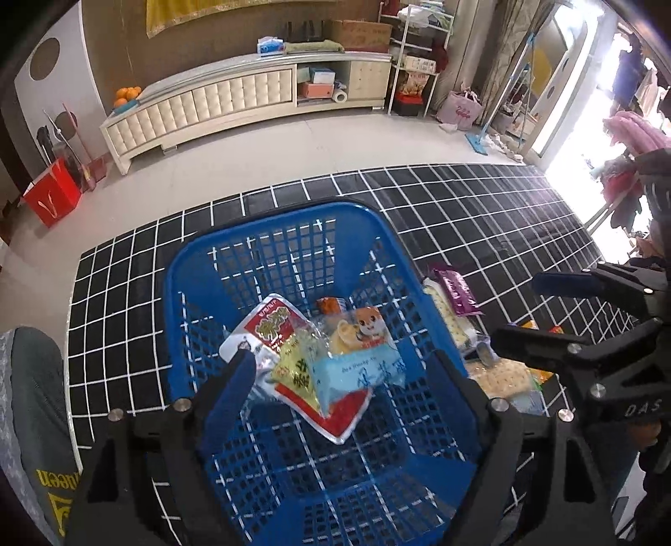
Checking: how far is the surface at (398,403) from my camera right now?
241 millimeters

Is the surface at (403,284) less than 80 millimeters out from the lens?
no

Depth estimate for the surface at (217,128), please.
1161 millimeters

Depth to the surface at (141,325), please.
265 millimeters

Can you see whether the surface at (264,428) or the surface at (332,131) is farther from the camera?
the surface at (332,131)

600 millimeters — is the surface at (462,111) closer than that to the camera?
no

